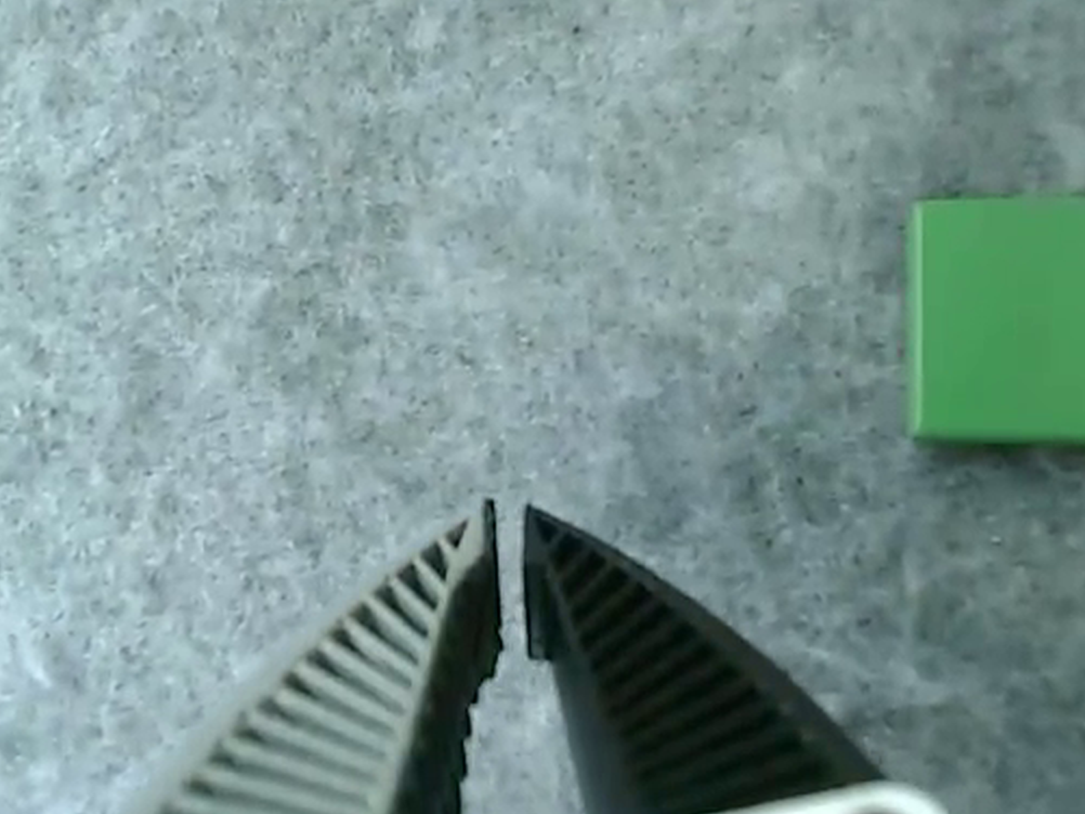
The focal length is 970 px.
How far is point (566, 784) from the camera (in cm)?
14.5
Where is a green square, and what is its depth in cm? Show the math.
Location: (1040, 319)
Edge pixels: (1046, 198), (1046, 442)
Span in the image = 442 − 198 = 244 px
Physical span ≈ 3.3 cm
Depth = focal length × physical span / span in the image = 970 × 3.3 / 244 = 13.1 cm
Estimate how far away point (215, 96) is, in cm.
16.8
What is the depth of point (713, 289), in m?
0.15
